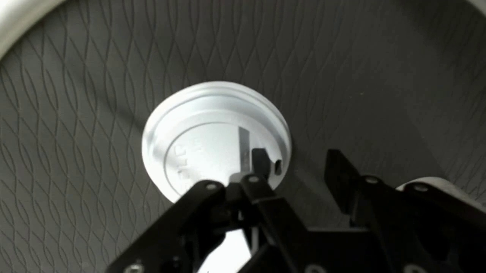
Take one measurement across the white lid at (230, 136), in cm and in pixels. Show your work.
True size ≈ 8.6 cm
Edge pixels: (141, 148), (288, 129)
Size in pixels = √((288 - 141)² + (148 - 129)²) = 148 px
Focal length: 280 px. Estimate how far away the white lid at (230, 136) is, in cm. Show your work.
Depth = focal length · true size / size in pixels = 280 · 8.6 / 148 = 16.3 cm
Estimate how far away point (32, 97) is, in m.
0.154
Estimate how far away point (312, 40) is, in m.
0.147
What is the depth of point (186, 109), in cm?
14.7
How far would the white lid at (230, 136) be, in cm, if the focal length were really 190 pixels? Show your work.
Depth = focal length · true size / size in pixels = 190 · 8.6 / 148 = 11.0 cm
